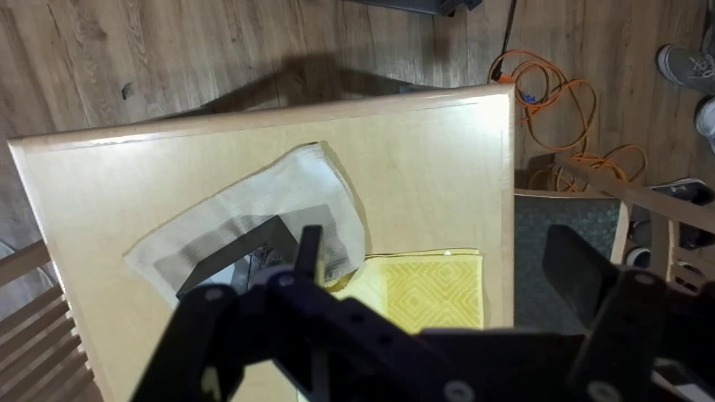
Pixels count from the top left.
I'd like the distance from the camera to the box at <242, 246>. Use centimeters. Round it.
60
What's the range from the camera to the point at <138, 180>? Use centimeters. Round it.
62
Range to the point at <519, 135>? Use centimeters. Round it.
142
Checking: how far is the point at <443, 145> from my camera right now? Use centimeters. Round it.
63
